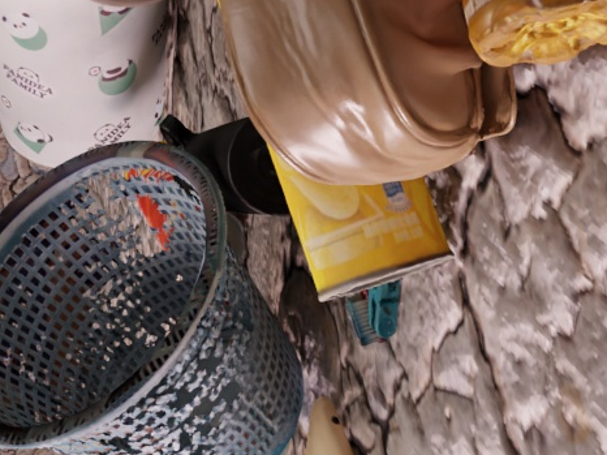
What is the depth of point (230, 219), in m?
1.06
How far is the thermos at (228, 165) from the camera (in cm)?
86.4
